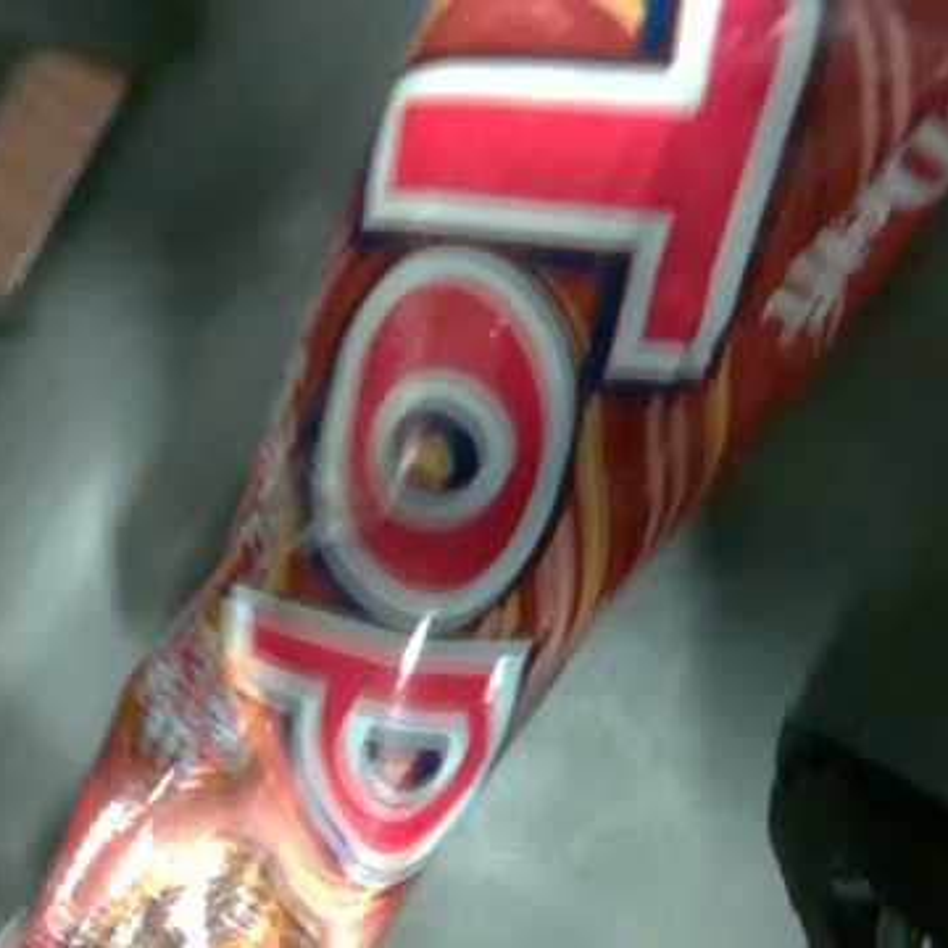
Would the gripper have to move left or right to meet the red snack packet? Answer: right
Homework: given the wrist camera view, must the robot's hand move up or down to point directly at the red snack packet? Answer: up
